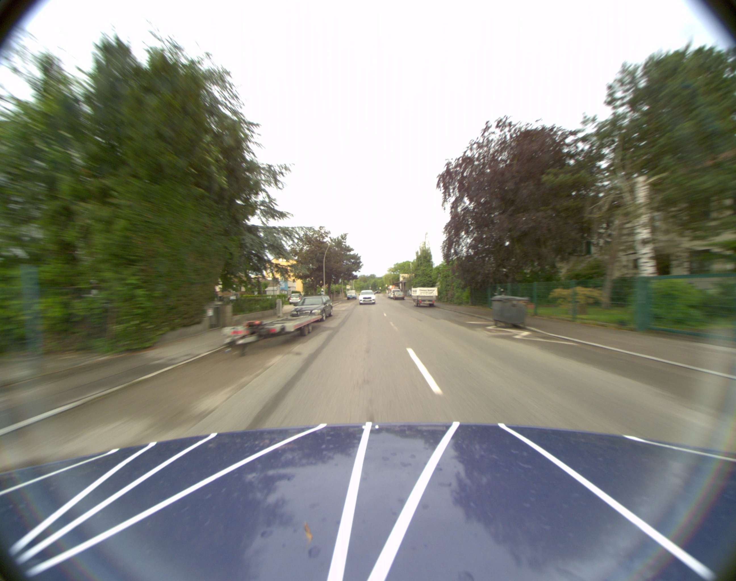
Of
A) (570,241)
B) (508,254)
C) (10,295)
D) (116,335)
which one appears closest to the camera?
(116,335)

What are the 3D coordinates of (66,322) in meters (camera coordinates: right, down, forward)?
(-8.74, 0.84, 7.46)

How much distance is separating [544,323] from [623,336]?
128 inches

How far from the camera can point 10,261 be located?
7366mm

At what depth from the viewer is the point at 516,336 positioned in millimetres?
9312

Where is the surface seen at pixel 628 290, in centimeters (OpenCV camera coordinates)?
(1492, -17, 1488)

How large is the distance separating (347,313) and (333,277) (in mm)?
27328

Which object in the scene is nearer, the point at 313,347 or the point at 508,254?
the point at 313,347

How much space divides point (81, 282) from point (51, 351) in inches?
80.3

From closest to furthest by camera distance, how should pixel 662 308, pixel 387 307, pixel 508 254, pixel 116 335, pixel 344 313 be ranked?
pixel 116 335, pixel 662 308, pixel 508 254, pixel 344 313, pixel 387 307

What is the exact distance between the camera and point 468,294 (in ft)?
70.7

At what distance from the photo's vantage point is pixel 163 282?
300 inches

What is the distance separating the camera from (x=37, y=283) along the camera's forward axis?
7.17 metres

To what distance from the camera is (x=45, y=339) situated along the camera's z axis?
7.38 metres

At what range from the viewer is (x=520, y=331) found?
10437 mm

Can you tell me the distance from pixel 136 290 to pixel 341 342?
19.1 ft

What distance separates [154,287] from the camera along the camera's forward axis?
7348 mm

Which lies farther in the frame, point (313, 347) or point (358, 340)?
point (358, 340)

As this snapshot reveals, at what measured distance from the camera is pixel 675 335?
7118mm

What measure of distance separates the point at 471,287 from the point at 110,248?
20.5m

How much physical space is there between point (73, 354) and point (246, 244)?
6523mm

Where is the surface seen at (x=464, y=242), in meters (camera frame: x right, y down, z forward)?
(6.27, -3.34, 17.04)

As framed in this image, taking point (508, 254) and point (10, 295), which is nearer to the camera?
point (10, 295)
